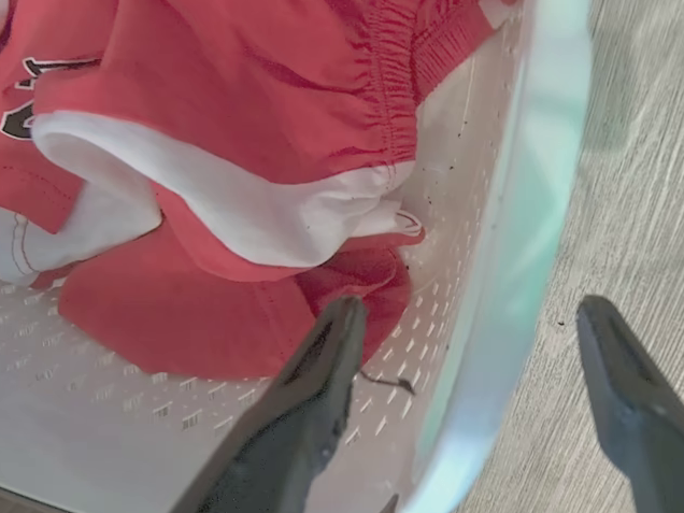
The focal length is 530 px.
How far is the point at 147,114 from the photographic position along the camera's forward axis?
0.152m

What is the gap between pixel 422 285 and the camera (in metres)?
0.214

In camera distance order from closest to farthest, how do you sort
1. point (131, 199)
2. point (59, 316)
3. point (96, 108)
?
point (96, 108) < point (131, 199) < point (59, 316)

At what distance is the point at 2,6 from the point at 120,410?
0.155 m

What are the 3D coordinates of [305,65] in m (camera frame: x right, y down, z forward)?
(-0.011, -0.059, 0.167)

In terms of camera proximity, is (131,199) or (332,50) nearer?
(332,50)

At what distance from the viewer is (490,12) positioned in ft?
0.529

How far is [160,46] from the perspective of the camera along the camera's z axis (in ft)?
0.520

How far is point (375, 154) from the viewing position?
17.4cm

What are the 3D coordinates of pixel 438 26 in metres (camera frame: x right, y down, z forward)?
(0.030, -0.075, 0.165)

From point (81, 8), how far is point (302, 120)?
3.46 inches

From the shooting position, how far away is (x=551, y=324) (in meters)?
0.237

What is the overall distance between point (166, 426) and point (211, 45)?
120mm

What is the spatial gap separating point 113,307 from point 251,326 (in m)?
0.054

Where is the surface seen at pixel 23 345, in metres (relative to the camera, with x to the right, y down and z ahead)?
(-0.109, 0.030, 0.212)

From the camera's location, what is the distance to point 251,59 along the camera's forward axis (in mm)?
165

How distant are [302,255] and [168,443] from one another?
2.85 inches

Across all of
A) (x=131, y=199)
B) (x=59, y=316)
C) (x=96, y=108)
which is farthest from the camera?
(x=59, y=316)

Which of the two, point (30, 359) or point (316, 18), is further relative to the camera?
point (30, 359)

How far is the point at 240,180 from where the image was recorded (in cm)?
15.9

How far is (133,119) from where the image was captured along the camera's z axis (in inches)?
5.93

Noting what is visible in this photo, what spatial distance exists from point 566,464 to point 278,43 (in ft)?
0.790

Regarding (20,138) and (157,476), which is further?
(20,138)
